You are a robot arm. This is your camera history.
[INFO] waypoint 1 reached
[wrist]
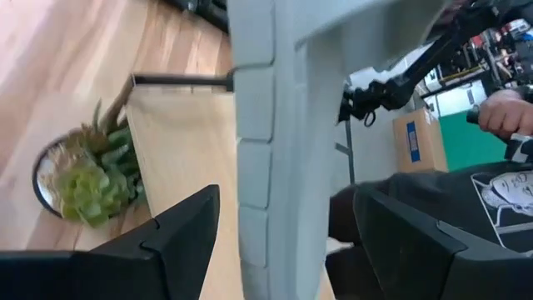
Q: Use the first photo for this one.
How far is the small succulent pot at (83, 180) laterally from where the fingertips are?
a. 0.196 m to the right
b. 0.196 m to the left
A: b
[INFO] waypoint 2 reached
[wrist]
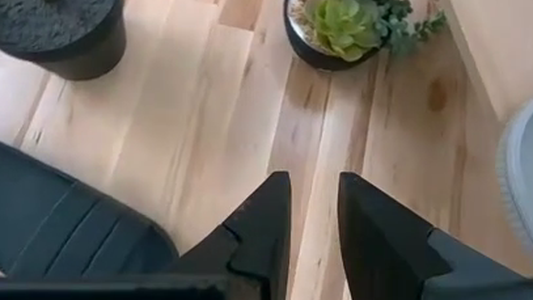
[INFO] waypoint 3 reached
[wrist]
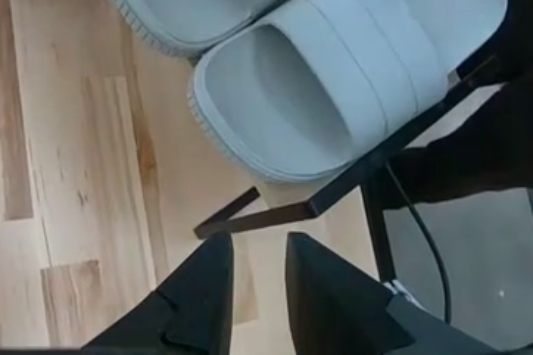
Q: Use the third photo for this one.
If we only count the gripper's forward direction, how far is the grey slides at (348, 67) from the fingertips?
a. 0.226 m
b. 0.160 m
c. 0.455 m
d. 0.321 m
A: b
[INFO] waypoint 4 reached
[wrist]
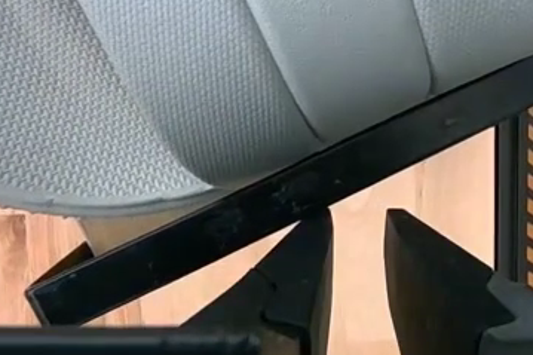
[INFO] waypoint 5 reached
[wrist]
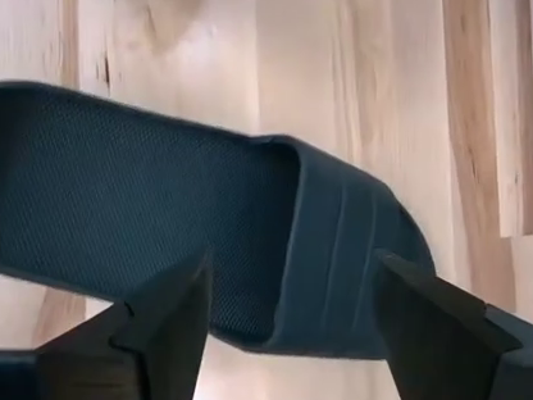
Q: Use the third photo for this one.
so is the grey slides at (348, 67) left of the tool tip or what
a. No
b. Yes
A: a
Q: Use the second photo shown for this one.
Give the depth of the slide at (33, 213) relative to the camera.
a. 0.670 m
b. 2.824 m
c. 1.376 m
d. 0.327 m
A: d
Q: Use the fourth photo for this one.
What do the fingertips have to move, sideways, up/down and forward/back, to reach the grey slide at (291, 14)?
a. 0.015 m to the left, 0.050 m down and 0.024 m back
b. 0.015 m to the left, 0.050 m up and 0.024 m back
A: b
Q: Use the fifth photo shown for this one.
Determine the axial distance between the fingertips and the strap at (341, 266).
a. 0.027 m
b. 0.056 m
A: b
